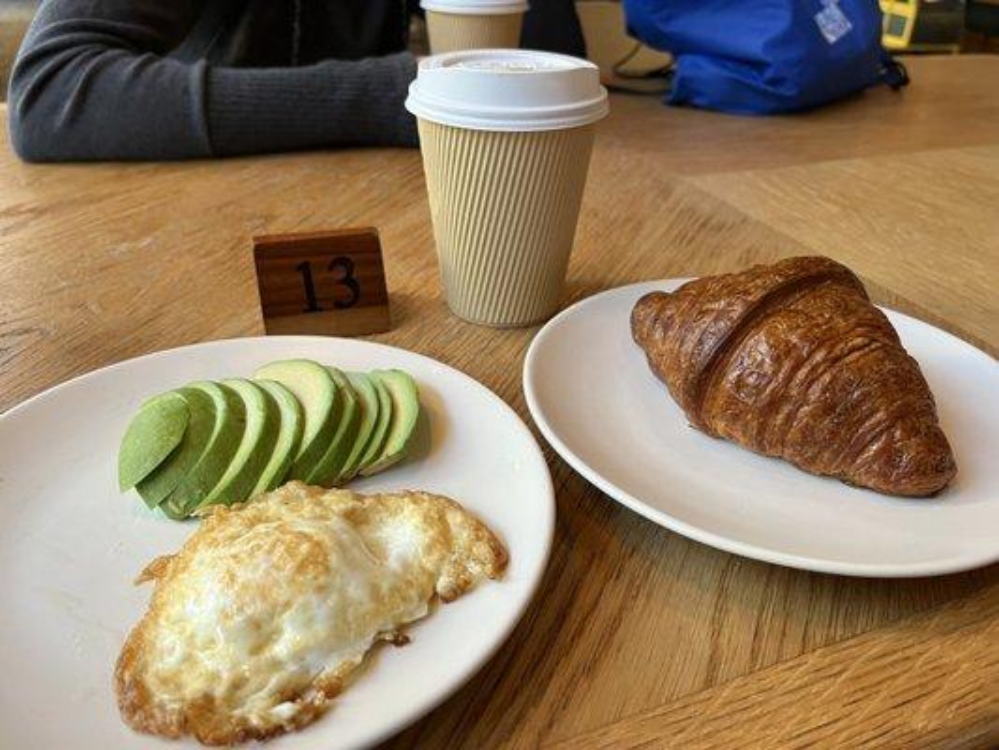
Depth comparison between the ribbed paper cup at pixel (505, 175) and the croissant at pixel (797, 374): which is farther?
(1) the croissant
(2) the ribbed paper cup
2
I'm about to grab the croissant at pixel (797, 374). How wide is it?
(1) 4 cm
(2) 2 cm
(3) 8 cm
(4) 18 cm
3
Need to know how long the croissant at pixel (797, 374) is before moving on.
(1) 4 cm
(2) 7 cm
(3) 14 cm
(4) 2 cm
3
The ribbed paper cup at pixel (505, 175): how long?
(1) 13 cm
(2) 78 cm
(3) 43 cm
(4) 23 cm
1
